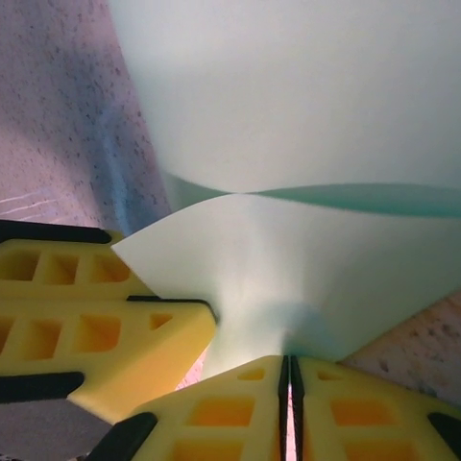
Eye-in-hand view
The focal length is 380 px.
Query: How far must I translate sideways so my jaws align with the paper near (360, 125)? A rough figure will do. Tell me briefly.
Result: Approximately 1 centimetre right.
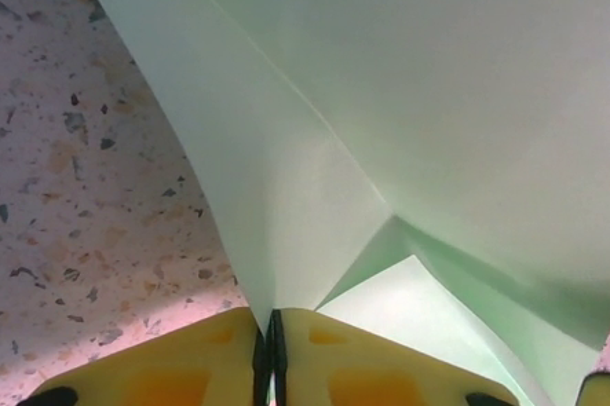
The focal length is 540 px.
Query: How far must I translate sideways so my jaws align with the plane near (444, 13)? A rough figure will do. Tell me briefly.
Result: Approximately 3 centimetres right.
